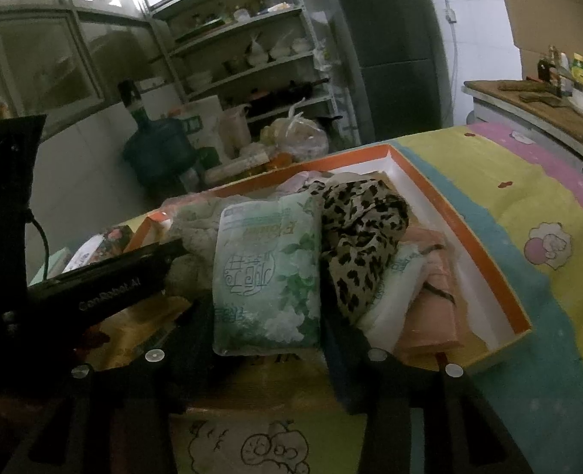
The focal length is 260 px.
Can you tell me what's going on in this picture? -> A black gripper is in front of an orange-rimmed box full of bags and crumpled items, on a colourful table in a kitchen-like room.
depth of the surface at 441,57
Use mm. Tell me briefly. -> The surface at 441,57 sits 1355 millimetres from the camera.
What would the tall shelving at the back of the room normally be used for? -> It is normally used for storing things and keeping them within reach.
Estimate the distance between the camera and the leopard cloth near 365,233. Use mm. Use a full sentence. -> The distance from the camera to the leopard cloth near 365,233 comes out to 126 millimetres.
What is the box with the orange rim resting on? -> A table with a colourful cover
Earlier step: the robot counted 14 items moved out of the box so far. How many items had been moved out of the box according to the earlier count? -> 14 items
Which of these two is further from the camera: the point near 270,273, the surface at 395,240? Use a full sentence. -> As for the point near 270,273 and the surface at 395,240, the farther away is the surface at 395,240.
